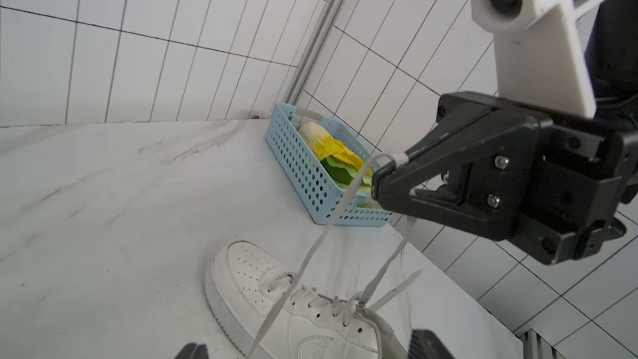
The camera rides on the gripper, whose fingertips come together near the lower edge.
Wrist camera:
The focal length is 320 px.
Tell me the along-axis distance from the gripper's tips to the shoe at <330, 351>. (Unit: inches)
4.5 in.
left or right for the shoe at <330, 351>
Right.
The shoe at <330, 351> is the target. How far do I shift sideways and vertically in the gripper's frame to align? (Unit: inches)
1.3 in to the right, 6.3 in down.
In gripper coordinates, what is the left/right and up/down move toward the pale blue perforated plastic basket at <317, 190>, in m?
0.046 m to the right, 0.177 m down.
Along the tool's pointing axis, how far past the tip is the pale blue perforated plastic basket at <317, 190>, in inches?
15.9 in.
